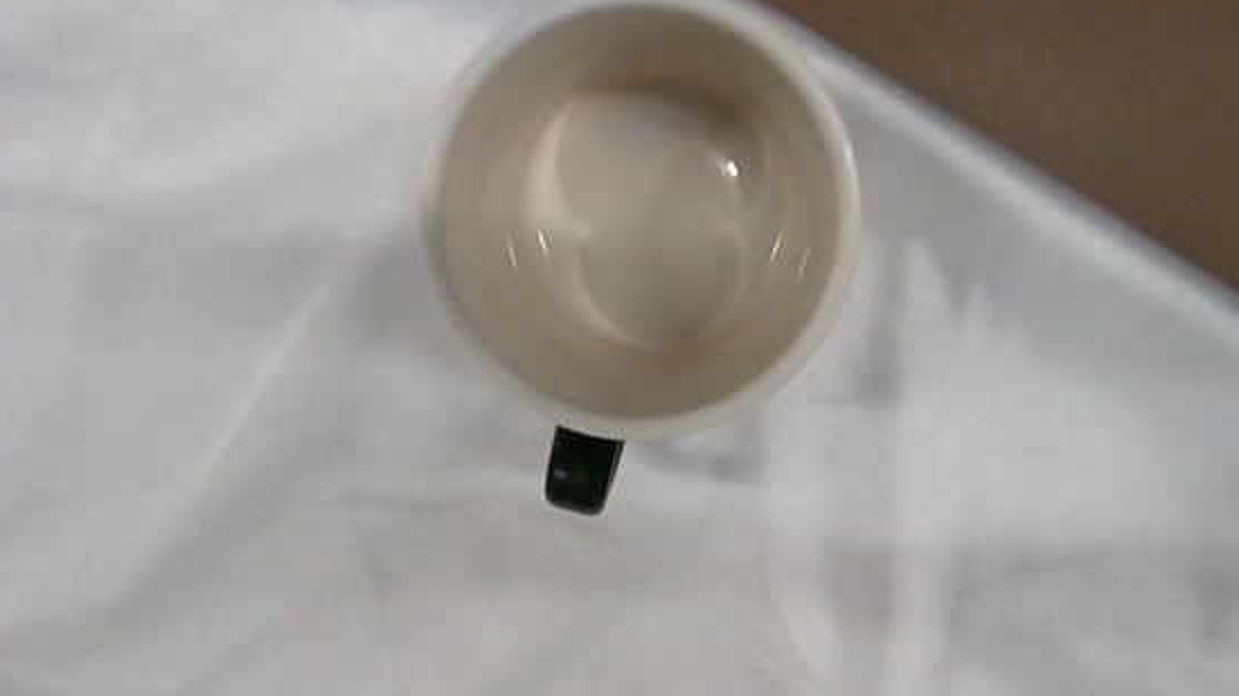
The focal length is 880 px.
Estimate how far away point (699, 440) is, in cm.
28.9
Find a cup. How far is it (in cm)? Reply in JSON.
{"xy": [640, 181], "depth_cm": 26.7}
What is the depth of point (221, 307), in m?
0.286
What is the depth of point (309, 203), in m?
0.276
